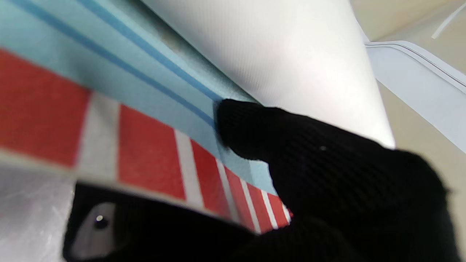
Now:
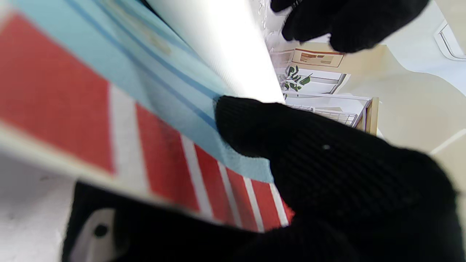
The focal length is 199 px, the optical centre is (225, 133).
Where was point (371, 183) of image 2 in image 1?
on the gripper
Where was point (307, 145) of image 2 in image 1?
on the gripper
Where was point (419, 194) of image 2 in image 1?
on the gripper
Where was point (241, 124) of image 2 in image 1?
on the gripper
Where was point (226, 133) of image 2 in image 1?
on the gripper
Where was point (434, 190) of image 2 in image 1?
on the gripper
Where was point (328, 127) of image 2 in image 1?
on the gripper
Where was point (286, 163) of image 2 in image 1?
on the gripper
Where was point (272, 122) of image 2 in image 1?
on the gripper
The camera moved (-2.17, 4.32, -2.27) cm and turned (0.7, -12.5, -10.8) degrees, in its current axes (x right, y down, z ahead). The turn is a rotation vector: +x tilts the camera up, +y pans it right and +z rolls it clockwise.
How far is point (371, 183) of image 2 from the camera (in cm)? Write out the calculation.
In image 1: it moves with the camera, so can't triangulate
Estimated depth ≈ 4.8 cm
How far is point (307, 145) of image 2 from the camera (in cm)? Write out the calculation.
In image 1: it moves with the camera, so can't triangulate
Estimated depth ≈ 6.3 cm
